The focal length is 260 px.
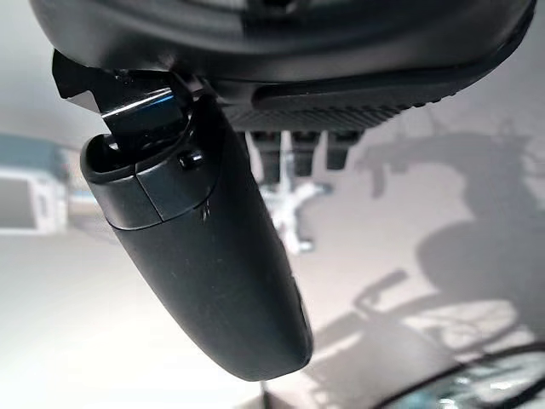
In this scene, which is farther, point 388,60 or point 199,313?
point 199,313

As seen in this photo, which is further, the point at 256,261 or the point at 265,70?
the point at 256,261

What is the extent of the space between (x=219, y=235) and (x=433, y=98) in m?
0.059

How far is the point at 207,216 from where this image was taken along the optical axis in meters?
0.061

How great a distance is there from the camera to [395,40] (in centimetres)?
4.4

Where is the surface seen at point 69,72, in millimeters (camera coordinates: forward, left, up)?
(53, 42, 29)

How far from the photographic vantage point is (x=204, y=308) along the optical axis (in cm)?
7.3

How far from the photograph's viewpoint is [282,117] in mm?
72

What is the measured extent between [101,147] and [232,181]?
32 mm

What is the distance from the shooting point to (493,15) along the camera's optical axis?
0.042m

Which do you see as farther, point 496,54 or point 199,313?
point 199,313

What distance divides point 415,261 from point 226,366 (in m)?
0.722

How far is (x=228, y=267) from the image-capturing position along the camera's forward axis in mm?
68

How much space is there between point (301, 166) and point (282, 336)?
6.09 inches

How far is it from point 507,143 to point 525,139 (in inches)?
1.10

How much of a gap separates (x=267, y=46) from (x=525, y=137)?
2.237 ft

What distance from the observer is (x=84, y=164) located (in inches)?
2.27

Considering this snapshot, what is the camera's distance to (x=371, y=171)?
30.49 inches

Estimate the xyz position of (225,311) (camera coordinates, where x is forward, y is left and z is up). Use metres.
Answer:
(0.074, 0.014, -0.028)

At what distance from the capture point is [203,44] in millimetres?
44

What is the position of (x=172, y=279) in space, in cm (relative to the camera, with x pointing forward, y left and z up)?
(6.7, 2.6, -1.7)
